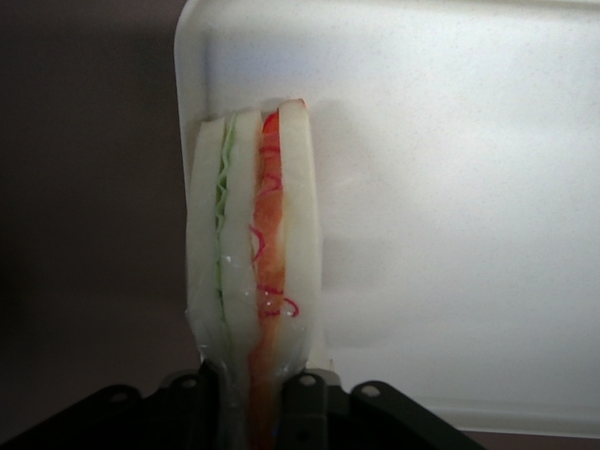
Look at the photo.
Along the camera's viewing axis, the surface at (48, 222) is 21.8 cm out.
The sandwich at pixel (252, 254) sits 13.8 cm from the camera.
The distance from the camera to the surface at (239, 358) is 12.8 cm.
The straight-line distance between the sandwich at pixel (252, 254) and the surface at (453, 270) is 13.6 cm.
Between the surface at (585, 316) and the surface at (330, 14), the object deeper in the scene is the surface at (585, 316).
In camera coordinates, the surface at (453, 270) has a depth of 22.0 cm.
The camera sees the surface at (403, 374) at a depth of 26.1 cm.
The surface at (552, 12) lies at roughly 16.0 cm from the camera.
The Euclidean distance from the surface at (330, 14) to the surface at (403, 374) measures 22.5 cm.
